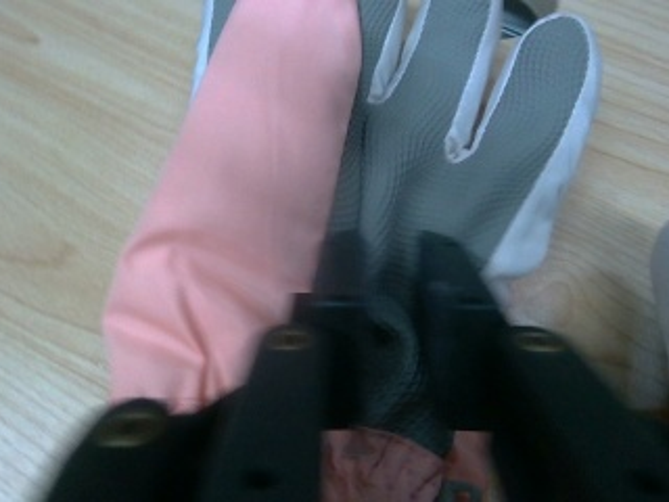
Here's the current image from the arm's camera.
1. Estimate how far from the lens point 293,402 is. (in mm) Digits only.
59
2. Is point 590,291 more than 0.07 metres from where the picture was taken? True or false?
true
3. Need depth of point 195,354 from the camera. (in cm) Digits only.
9.0
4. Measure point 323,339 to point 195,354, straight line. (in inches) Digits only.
1.2
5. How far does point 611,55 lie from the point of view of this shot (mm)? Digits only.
160
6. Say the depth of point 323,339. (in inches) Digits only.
2.9
